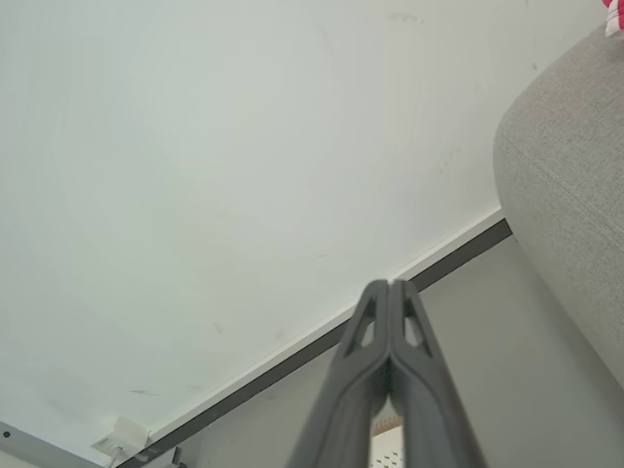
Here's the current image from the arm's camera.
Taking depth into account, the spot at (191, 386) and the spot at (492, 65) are 896 mm apart.
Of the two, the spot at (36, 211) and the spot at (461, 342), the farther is the spot at (36, 211).
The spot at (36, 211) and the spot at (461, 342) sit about 742 mm from each other.
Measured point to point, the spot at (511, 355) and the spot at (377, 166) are 376 mm apart.
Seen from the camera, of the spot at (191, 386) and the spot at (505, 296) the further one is the spot at (191, 386).
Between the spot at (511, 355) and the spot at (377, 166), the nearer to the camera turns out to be the spot at (511, 355).
